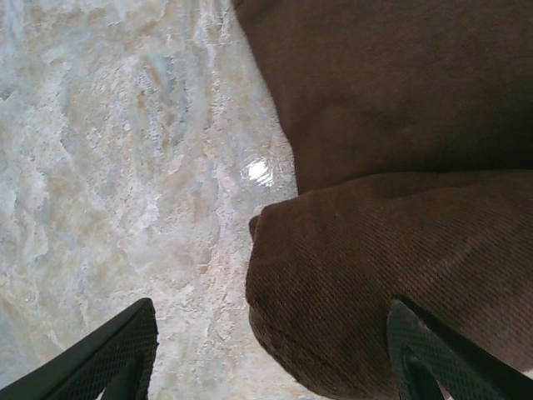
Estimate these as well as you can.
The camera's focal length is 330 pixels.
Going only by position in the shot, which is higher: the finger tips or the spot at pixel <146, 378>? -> The finger tips.
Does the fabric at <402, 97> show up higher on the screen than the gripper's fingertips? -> Yes.
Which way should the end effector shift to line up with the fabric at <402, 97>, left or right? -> Right.
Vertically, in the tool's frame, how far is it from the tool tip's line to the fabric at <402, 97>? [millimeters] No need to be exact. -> Up by 45 millimeters.
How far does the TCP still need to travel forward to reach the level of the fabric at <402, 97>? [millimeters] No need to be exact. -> 111 millimeters.
